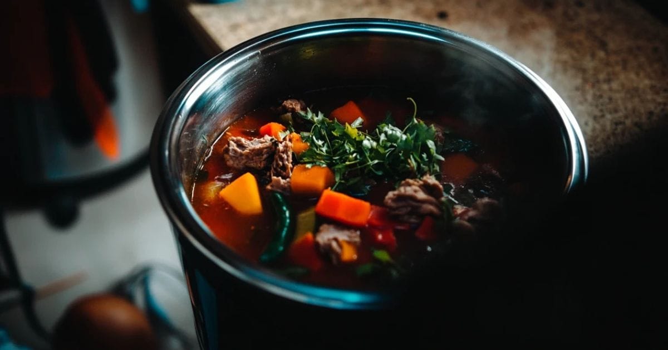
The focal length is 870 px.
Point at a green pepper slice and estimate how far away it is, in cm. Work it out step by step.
Location: (279, 229)
Edges: (274, 260), (283, 195)
Apparent size = √((283 − 274)² + (260 − 195)²) = 66 px
Actual size ≈ 3.5 cm
Depth = focal length × actual size ÷ apparent size = 870 × 3.5 ÷ 66 = 46.1 cm
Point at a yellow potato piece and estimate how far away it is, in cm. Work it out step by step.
Location: (243, 195)
Edges: (231, 181), (260, 213)
Apparent size = √((260 − 231)² + (213 − 181)²) = 43 px
Actual size ≈ 2.4 cm
Depth = focal length × actual size ÷ apparent size = 870 × 2.4 ÷ 43 = 48.6 cm
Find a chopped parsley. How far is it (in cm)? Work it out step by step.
Location: (371, 150)
Edges: (304, 151), (438, 152)
Apparent size = √((438 − 304)² + (152 − 151)²) = 134 px
Actual size ≈ 7.5 cm
Depth = focal length × actual size ÷ apparent size = 870 × 7.5 ÷ 134 = 48.7 cm
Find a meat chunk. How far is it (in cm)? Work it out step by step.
Location: (415, 199)
Edges: (387, 208), (442, 190)
Apparent size = √((442 − 387)² + (208 − 190)²) = 58 px
Actual size ≈ 3.0 cm
Depth = focal length × actual size ÷ apparent size = 870 × 3.0 ÷ 58 = 45.0 cm
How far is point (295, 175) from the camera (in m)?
0.476
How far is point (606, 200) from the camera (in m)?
0.485
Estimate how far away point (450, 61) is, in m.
0.499
